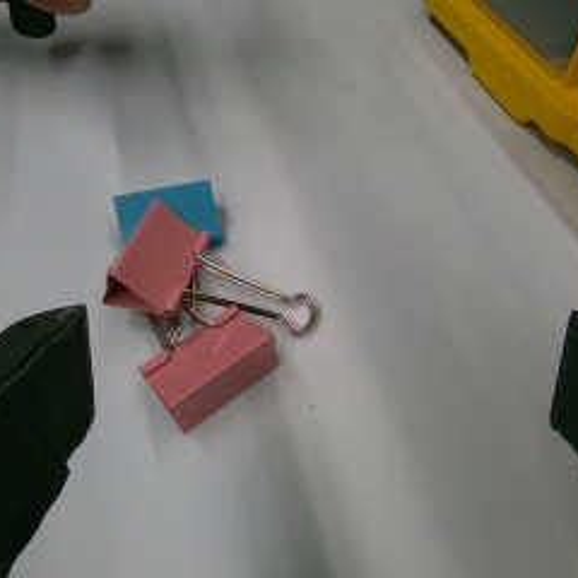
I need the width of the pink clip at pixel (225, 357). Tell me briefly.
About 1.0 inches.
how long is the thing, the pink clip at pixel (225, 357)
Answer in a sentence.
It's about 1.7 inches long.
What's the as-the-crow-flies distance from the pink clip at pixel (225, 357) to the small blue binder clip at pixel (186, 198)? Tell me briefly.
~3.1 inches
